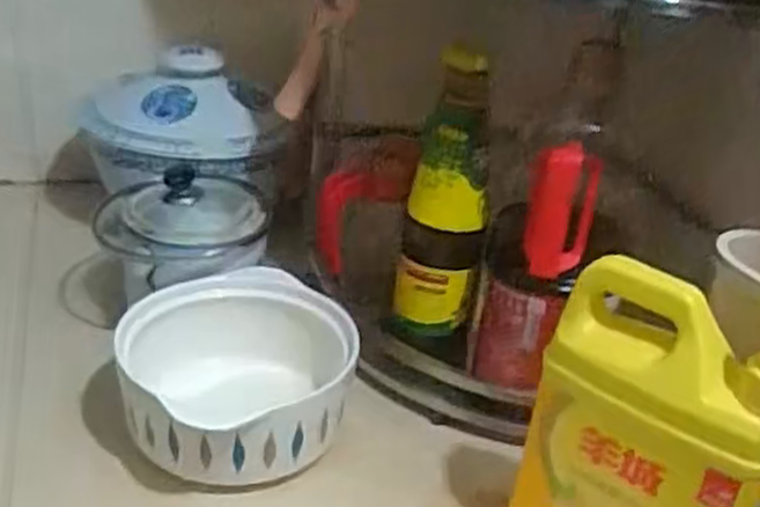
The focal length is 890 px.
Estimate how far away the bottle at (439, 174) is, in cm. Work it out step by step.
Endpoints: (471, 50), (428, 336)
Physical span ~ 23.5 cm
Span in the image = sqrt((471 - 428)**2 + (336 - 50)**2) = 289 px
Depth = focal length * physical span / span in the image = 890 * 23.5 / 289 = 72.4 cm
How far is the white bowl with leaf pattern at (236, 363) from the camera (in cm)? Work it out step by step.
Endpoints: (113, 357), (359, 357)
Physical span ~ 18.8 cm
Span in the image = 359 - 113 = 246 px
Depth = focal length * physical span / span in the image = 890 * 18.8 / 246 = 68.0 cm
